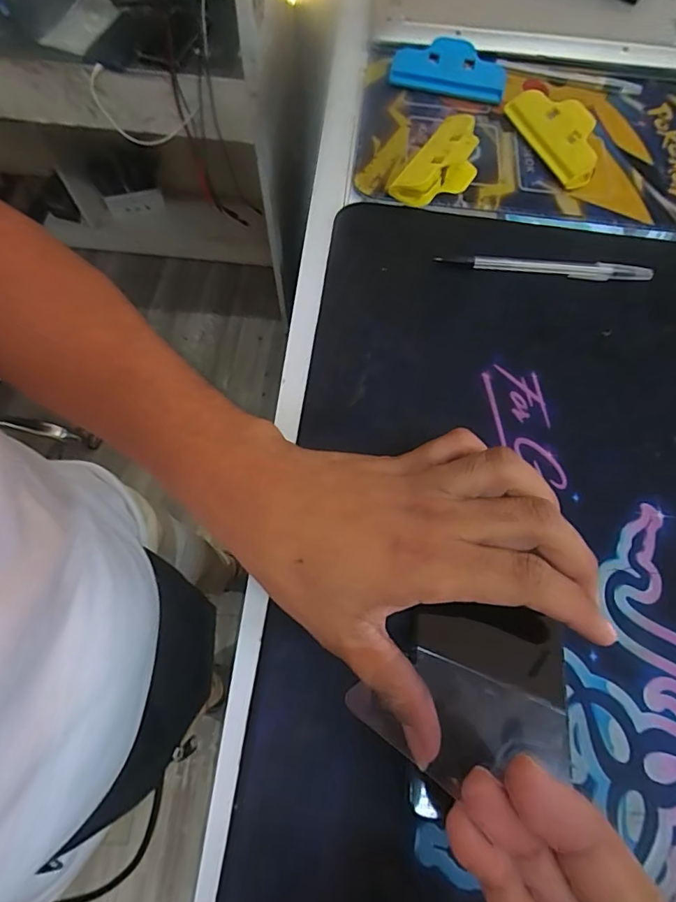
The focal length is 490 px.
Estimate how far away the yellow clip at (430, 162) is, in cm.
37.3
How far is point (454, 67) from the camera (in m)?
0.413
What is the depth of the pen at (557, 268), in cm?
34.7
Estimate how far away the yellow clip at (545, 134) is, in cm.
39.7
